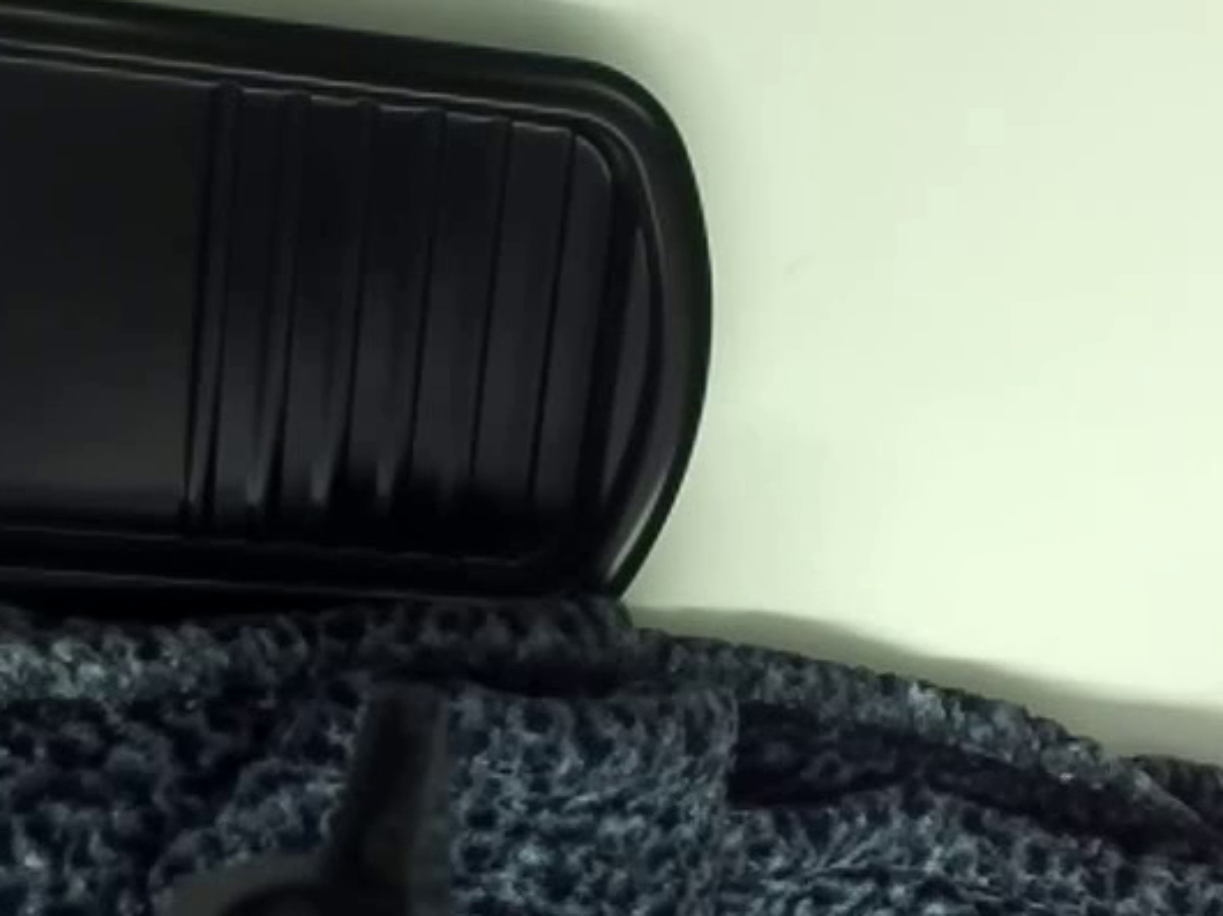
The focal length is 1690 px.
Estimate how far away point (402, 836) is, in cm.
12.7
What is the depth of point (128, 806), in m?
0.404
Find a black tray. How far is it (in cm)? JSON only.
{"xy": [8, 301], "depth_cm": 43.8}
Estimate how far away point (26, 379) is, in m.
0.445
